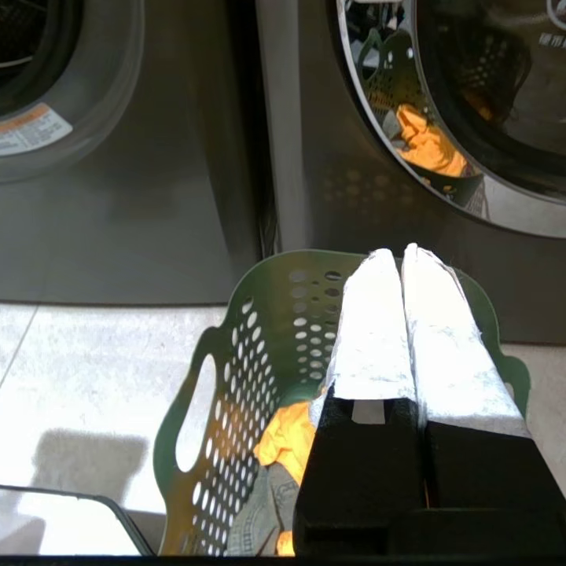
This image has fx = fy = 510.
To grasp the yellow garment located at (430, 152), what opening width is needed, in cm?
4.3
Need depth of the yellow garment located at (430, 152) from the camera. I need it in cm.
50.9
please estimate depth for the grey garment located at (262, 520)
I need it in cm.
56.3
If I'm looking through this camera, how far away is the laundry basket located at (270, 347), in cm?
62.7
